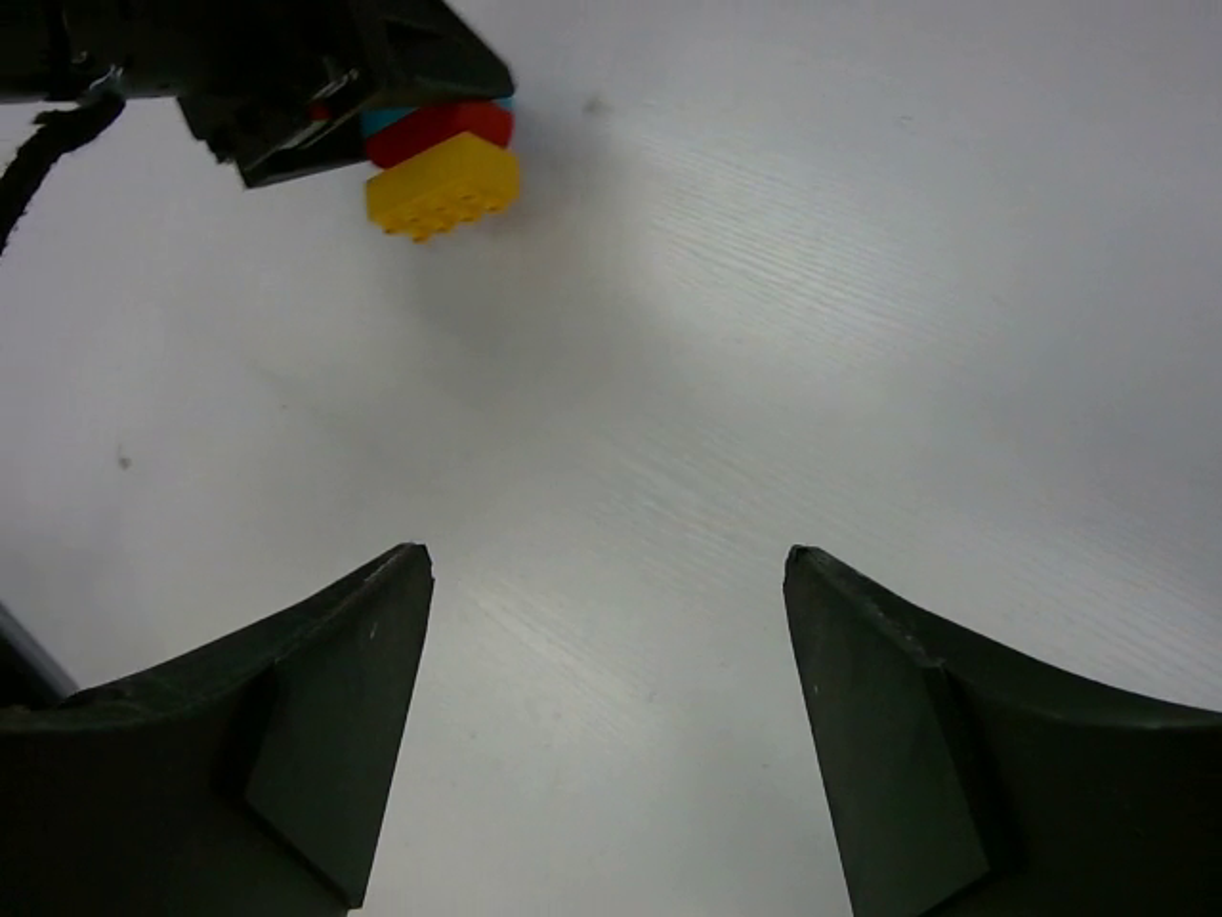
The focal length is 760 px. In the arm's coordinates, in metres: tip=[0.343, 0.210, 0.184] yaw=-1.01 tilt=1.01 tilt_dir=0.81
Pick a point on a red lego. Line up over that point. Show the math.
Red lego: at (417, 132)
Spot straight below the gripper: (769, 547)
Error right in the picture: about -0.125 m
Error up in the picture: about 0.171 m
Picture right, in the arm's axes = (cos(yaw), sin(yaw)) = (cos(-1.01), sin(-1.01)) = (0.532, -0.847)
Picture up, in the arm's axes = (-sin(yaw), cos(yaw)) = (0.847, 0.532)
Move = error right * picture right + error up * picture up = -0.125 * (0.532, -0.847) + 0.171 * (0.847, 0.532) = (0.078, 0.197) m
Goal = tip + move = (0.343, 0.210) + (0.078, 0.197) = (0.421, 0.407) m
Length of the move = sqrt(0.078^2 + 0.197^2) = 0.212 m
Lined up before the move (within 0.02 m)? 0.212 >= 0.02, so no
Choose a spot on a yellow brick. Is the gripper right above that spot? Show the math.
Yellow brick: at (464, 180)
Spot straight below the gripper: (769, 547)
Error right in the picture: about -0.100 m
Error up in the picture: about 0.145 m
Picture right, in the arm's axes = (cos(yaw), sin(yaw)) = (cos(-1.01), sin(-1.01)) = (0.532, -0.847)
Picture up, in the arm's axes = (-sin(yaw), cos(yaw)) = (0.847, 0.532)
Move = error right * picture right + error up * picture up = -0.100 * (0.532, -0.847) + 0.145 * (0.847, 0.532) = (0.070, 0.162) m
Goal = tip + move = (0.343, 0.210) + (0.070, 0.162) = (0.413, 0.372) m
Length of the move = sqrt(0.070^2 + 0.162^2) = 0.176 m
Lined up (within 0.02 m)? 0.176 >= 0.02, so no
